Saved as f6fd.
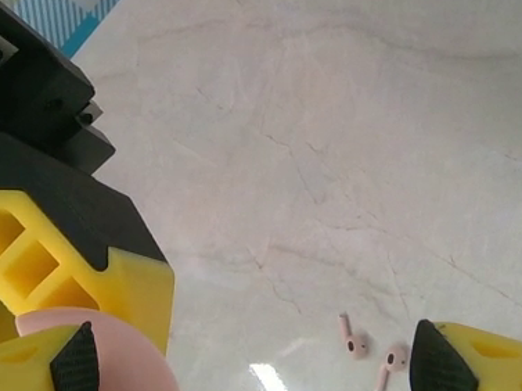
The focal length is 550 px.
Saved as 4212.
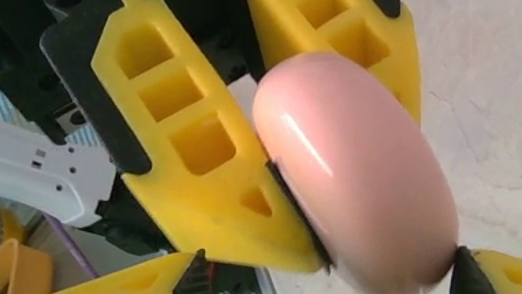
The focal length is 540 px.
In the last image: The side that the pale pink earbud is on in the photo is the right.
